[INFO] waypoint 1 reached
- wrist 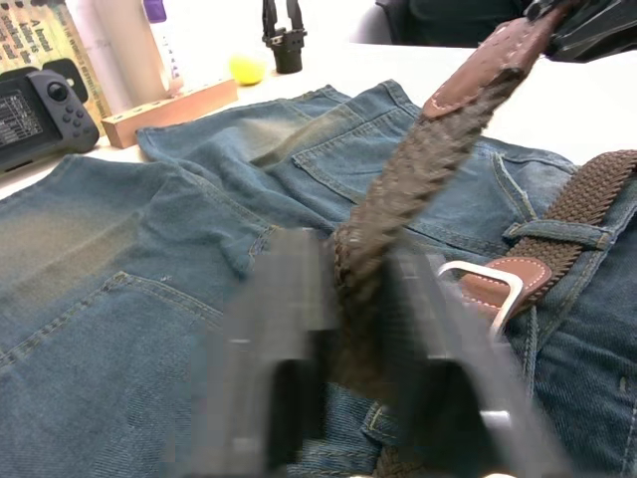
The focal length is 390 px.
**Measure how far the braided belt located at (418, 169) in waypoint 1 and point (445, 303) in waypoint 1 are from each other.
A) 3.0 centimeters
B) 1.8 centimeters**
A)

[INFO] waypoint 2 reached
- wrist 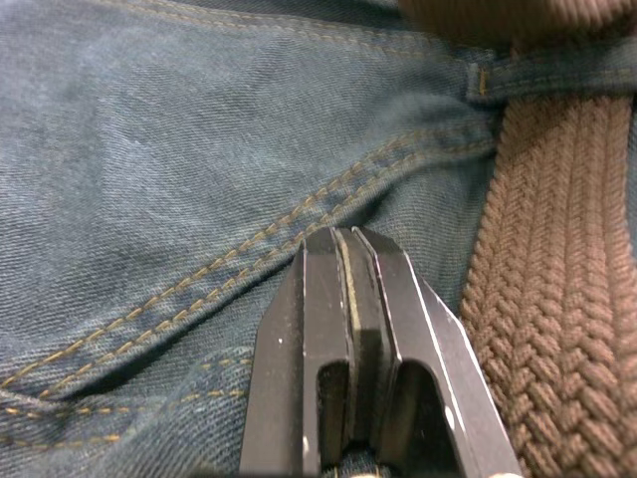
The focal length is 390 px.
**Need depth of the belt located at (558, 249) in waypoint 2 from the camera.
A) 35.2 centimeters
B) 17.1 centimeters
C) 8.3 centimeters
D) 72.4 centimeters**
C)

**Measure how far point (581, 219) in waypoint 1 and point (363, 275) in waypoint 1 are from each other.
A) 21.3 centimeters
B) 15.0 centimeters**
A)

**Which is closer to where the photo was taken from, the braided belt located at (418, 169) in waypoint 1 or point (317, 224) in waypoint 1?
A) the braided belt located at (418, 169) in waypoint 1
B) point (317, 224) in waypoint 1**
A)

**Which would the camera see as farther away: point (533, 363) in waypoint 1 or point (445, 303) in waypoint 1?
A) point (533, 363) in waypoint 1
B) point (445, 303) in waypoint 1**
A)

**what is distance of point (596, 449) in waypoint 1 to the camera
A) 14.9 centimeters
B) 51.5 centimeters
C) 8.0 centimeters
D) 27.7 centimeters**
A)

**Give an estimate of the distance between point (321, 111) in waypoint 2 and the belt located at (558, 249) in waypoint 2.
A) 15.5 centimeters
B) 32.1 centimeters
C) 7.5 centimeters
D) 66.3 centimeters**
C)

